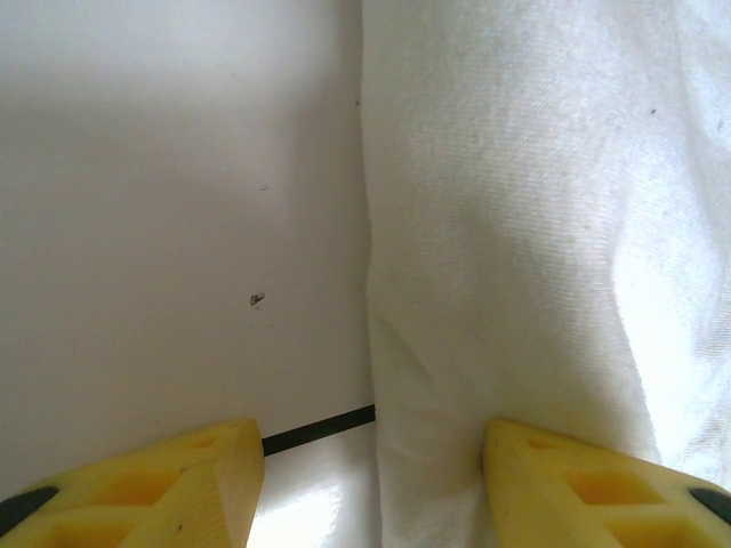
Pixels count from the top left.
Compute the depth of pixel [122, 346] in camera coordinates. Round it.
8 cm
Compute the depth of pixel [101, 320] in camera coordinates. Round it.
8 cm
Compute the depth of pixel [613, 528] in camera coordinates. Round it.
6 cm
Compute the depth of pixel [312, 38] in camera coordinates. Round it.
10 cm
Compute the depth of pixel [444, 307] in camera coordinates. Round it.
9 cm
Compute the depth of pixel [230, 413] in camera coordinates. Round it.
9 cm
